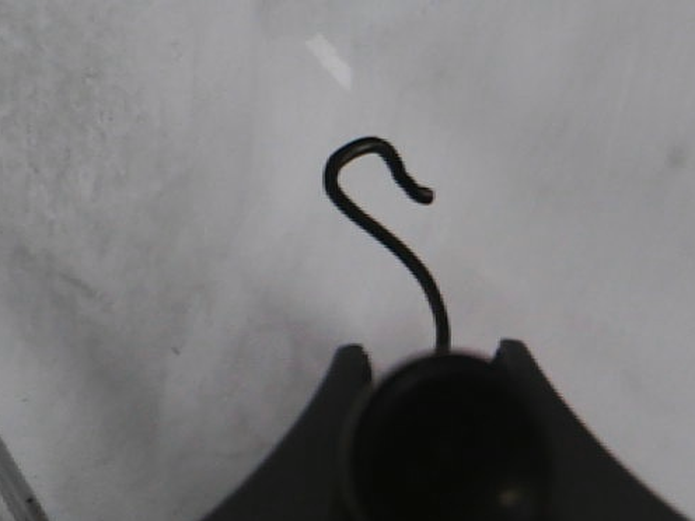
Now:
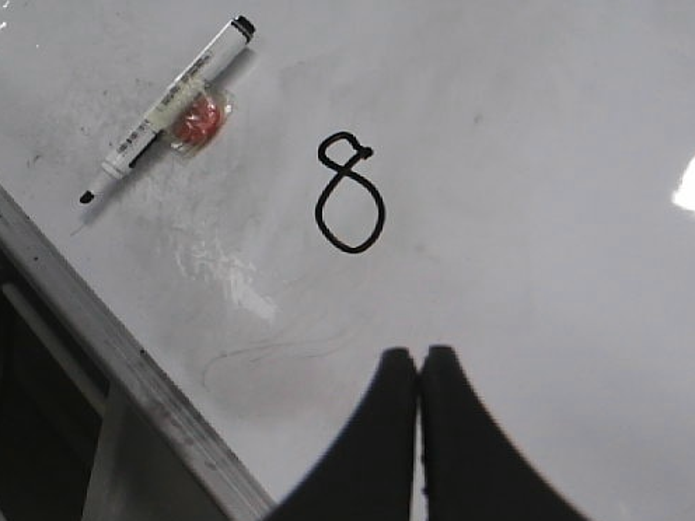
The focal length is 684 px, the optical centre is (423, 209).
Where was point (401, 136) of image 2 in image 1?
[491, 170]
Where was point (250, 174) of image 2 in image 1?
[199, 198]
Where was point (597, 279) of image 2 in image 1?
out of view
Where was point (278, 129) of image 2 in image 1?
[251, 109]
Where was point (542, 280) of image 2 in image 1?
out of view
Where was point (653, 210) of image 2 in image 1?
out of view
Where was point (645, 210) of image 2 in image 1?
out of view
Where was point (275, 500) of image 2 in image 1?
out of view
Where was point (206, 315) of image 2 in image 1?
[126, 463]
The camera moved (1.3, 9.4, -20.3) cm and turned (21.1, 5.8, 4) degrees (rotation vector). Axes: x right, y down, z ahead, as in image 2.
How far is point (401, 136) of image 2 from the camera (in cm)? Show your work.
In image 1: (491, 170)
Lens distortion: small
With the camera's turn undone = (491, 170) rotated by (-21.1, -5.8, -4) degrees = (429, 426)
Disparity in y = 426 − 136 = 290 px
Pixels from centre = 426 − 209 = 217 px
Depth = (focal length × move down − pixels from centre × move ahead) ÷ disparity = (684 × 9.4 − 217 × (-20.3)) ÷ 290 = (6429.6 − (-4405.1)) ÷ 290 = 10834.7 ÷ 290 = 37.4 cm
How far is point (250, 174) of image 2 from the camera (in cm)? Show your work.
In image 1: (199, 198)
Lens distortion: small
With the camera's turn undone = (199, 198) rotated by (-21.1, -5.8, -4) degrees = (109, 486)
Disparity in y = 486 − 174 = 312 px
Pixels from centre = 486 − 209 = 277 px
Depth = (focal length × move down − pixels from centre × move ahead) ÷ disparity = (684 × 9.4 − 277 × (-20.3)) ÷ 312 = (6429.6 − (-5623.1)) ÷ 312 = 12052.7 ÷ 312 = 38.6 cm
